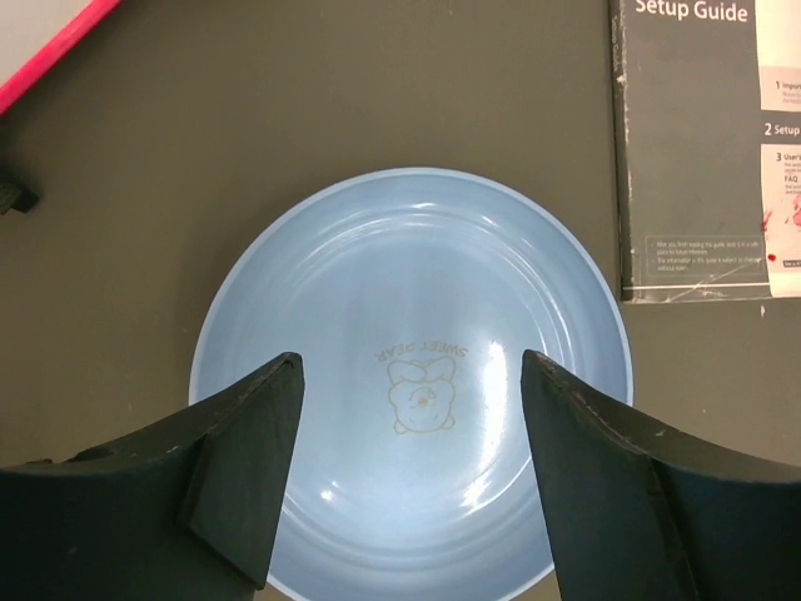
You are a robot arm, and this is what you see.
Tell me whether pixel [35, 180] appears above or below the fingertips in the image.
above
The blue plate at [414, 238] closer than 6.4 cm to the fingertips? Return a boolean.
false
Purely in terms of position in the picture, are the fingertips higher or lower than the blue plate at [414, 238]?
lower
